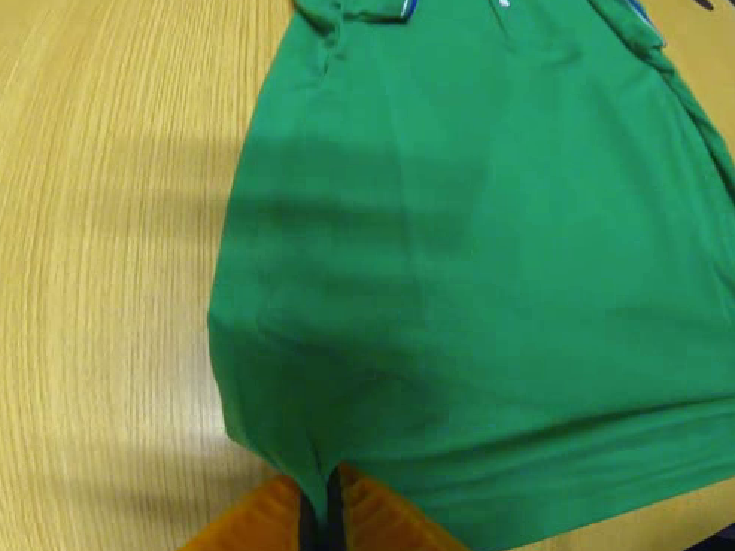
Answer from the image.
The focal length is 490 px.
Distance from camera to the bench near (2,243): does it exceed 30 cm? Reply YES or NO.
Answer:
NO
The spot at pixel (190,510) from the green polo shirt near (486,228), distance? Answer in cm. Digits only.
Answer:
20.1
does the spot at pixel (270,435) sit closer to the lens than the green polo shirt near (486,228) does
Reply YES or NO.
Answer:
YES
